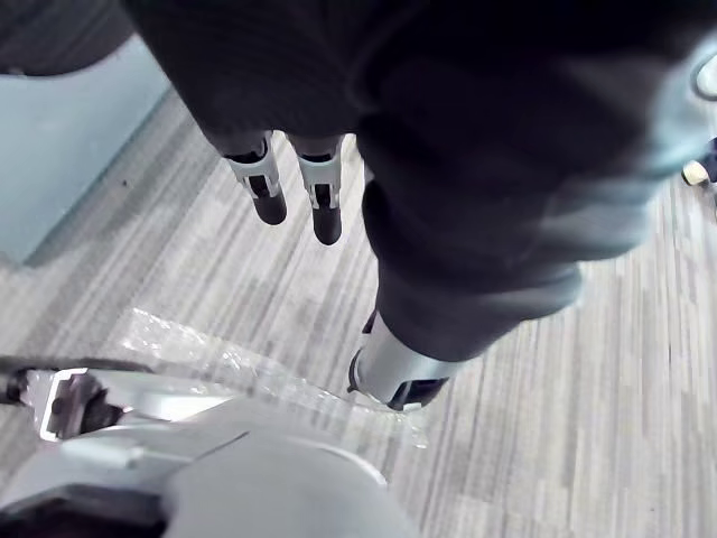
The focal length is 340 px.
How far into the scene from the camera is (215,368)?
0.536 meters

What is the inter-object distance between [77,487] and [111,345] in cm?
39.0

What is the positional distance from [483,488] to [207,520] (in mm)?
668

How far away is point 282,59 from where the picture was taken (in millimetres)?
72

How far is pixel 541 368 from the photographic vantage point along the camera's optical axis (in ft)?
2.656

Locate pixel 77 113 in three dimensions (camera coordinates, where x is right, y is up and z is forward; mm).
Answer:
(-464, 267, 527)

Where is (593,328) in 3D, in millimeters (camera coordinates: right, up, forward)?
(597, -126, 904)

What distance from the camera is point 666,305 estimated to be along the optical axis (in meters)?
1.042

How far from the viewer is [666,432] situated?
924 millimetres

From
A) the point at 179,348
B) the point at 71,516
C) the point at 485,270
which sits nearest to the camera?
the point at 485,270

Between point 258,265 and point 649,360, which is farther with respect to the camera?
point 649,360

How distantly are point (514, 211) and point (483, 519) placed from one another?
0.788 metres

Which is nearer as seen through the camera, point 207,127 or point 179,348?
point 207,127

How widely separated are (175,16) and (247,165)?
0.300 feet

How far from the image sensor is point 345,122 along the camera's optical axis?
3.38 inches

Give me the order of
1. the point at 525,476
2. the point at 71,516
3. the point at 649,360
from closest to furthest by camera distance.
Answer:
the point at 71,516 < the point at 525,476 < the point at 649,360

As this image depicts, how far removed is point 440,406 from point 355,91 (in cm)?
69.7

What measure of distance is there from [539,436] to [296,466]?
0.718 metres

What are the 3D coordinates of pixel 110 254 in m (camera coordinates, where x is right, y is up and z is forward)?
(-0.400, 0.041, 0.517)

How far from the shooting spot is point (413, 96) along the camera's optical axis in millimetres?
61

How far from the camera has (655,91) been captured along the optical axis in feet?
0.160

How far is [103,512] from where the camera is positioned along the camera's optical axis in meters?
0.161

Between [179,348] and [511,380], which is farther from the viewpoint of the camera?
[511,380]
